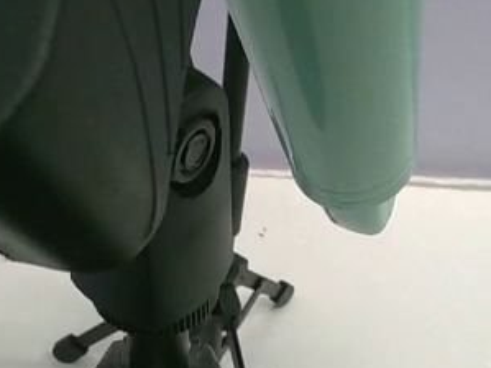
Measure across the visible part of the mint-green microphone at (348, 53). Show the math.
True size ~ 3.2 cm
Opposite edges: (244, 49), (418, 56)
Apparent size = sqrt((418 - 244)**2 + (56 - 49)**2) = 174 px
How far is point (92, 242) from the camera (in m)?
0.062
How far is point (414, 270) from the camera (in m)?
0.474
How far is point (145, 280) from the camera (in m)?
0.099
